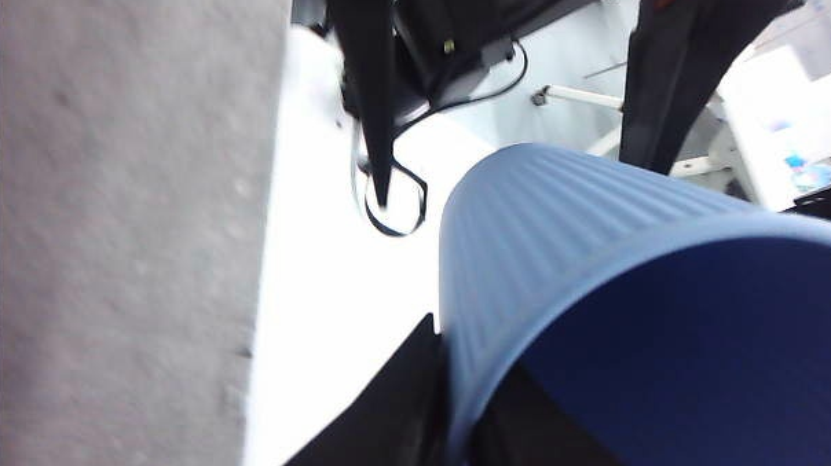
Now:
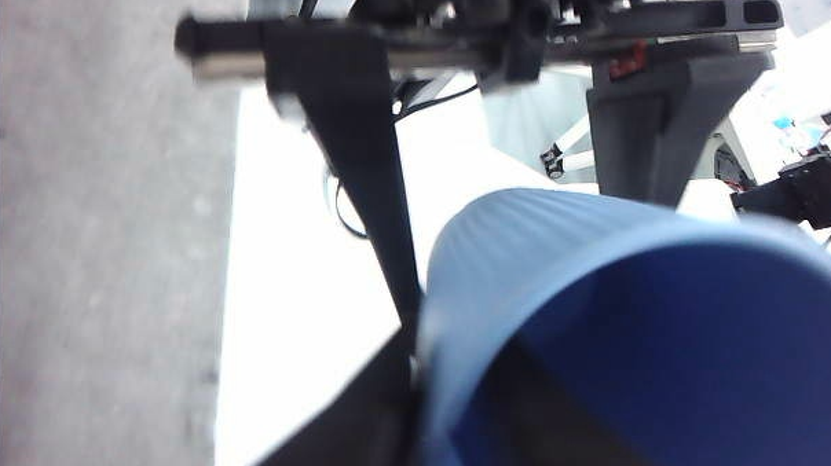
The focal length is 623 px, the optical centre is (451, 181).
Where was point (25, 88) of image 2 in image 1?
[87, 59]
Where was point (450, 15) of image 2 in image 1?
moved
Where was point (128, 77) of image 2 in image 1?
[181, 58]
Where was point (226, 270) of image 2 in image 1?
[263, 250]
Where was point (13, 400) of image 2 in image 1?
[62, 356]
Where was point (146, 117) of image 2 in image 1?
[196, 97]
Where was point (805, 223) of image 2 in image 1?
hidden
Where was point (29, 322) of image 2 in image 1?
[81, 282]
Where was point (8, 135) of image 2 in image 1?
[70, 102]
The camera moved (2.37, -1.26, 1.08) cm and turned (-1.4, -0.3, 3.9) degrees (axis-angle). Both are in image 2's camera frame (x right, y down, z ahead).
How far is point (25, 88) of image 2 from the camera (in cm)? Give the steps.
In image 1: (87, 59)
Lens distortion: small
Corrected for the turn = (87, 59) rotated by (1.4, 0.3, -3.9) degrees = (82, 69)
Disparity in x = 82 - 25 = 57 px
Pixels from centre = 82 - 451 = -369 px
Depth = (focal length · move right - pixels from centre · move ahead) / disparity = (623 · 2.37 - (-369) · 1.08) / 57 = (1476.51 - (-398.52)) / 57 = 1875.03 / 57 = 32.9 cm
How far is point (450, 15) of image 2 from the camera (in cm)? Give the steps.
In image 1: it moved, so can't triangulate
Depth by eye ≈ 15.4 cm
